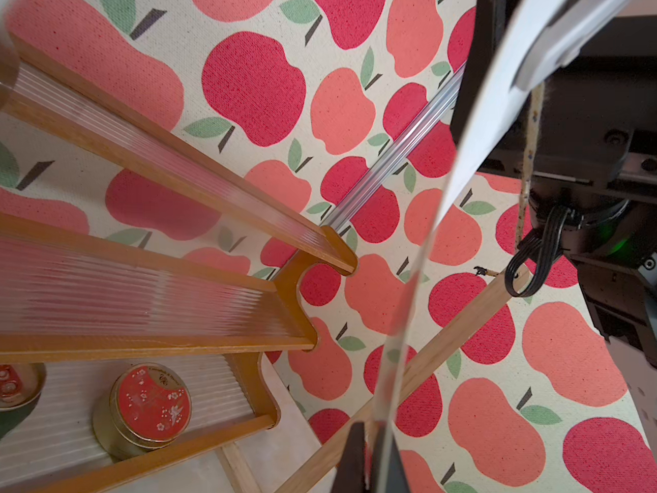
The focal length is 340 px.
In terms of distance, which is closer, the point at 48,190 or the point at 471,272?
the point at 48,190

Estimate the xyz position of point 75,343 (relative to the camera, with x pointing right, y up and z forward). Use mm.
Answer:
(-188, -68, 280)

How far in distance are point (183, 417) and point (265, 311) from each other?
0.172 meters

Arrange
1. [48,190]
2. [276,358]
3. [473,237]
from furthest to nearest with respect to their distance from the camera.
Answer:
[276,358] → [473,237] → [48,190]

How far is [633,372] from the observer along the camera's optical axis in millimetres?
215

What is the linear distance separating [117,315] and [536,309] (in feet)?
2.207

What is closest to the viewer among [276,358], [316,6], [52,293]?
[52,293]

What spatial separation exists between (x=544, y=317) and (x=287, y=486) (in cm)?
52.7

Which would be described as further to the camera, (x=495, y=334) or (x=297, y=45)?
(x=495, y=334)

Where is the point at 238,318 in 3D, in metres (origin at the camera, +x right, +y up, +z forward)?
(-0.121, -0.093, 0.487)

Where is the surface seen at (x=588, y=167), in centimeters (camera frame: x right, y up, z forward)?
(9.7, 2.8, 11.7)

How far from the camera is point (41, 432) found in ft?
1.236

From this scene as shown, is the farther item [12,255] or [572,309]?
[572,309]

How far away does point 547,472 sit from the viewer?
0.577 m

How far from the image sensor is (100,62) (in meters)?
0.381

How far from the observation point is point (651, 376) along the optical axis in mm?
198

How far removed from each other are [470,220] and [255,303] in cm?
47.9

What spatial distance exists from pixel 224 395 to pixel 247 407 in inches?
1.92

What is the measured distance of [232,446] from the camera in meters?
0.517

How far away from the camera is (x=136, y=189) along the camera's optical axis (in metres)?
0.501

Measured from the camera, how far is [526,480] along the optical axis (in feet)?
1.934

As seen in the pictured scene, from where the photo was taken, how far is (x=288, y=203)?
0.726m

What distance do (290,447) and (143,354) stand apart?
15.63 inches
